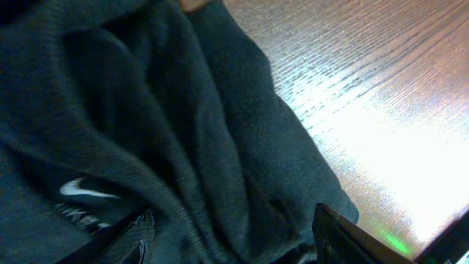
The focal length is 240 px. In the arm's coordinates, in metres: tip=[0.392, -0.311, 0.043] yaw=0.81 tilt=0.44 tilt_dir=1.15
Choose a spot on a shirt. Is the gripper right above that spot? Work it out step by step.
Shirt: pixel (183, 132)
Spot straight below the gripper: (210, 183)
Offset right in the image ≈ -0.011 m
Offset up in the image ≈ 0.026 m
Image right, in the arm's axes = (cos(yaw), sin(yaw)) = (cos(0.81), sin(0.81)) = (0.689, 0.724)
Image up, in the arm's axes = (-sin(yaw), cos(yaw)) = (-0.724, 0.689)
Move = offset right × image right + offset up × image up = -0.011 × (0.689, 0.724) + 0.026 × (-0.724, 0.689) = (-0.026, 0.010) m
Target = tip + move = (0.392, -0.311) + (-0.026, 0.010) = (0.366, -0.301) m
Distance to move = √((-0.026)² + 0.010²) = 0.028 m
Lined up (within 0.02 m)? 0.028 ≥ 0.02, so no
